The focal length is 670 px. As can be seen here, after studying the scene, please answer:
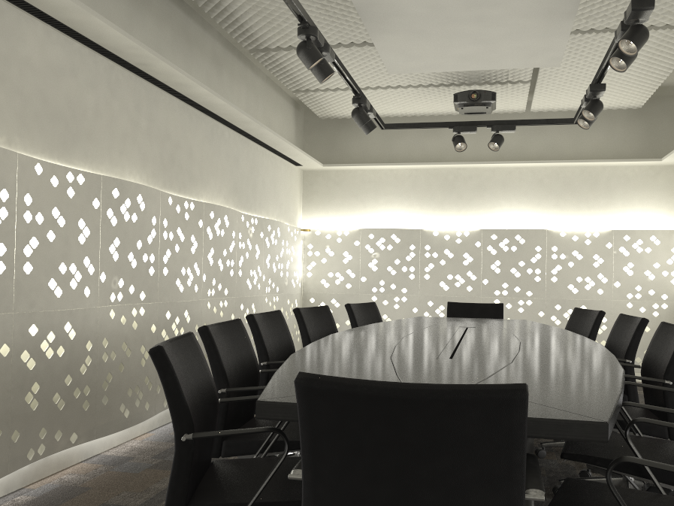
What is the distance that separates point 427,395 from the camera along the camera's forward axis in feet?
3.67

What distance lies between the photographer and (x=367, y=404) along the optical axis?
1.16m

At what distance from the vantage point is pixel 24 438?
2.80m

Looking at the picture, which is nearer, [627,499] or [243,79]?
[627,499]

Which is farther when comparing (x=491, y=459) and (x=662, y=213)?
(x=662, y=213)

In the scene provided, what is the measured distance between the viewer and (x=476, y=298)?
6370 millimetres

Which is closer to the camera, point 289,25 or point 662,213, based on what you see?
point 289,25

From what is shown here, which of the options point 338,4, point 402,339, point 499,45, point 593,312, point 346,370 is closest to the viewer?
point 346,370

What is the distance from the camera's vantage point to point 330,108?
20.5 feet

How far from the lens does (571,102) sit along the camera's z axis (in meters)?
5.85

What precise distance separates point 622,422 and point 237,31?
127 inches

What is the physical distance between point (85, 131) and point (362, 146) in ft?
12.7

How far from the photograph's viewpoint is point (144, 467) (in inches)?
126

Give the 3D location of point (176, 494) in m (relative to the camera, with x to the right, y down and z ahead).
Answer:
(-0.39, 0.58, 1.61)

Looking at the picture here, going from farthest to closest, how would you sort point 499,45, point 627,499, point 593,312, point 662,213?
point 662,213
point 593,312
point 499,45
point 627,499

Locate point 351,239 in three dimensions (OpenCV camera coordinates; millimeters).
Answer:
(144, -135, 6688)

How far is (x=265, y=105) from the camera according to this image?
583cm

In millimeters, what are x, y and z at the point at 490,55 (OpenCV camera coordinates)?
(837, -1078, 3642)

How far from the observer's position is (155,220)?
385 cm

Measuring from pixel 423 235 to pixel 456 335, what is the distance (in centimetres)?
336

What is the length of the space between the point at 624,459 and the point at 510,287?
16.6 ft

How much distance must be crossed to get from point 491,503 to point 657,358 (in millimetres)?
2029

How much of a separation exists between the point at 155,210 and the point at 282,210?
2.56m
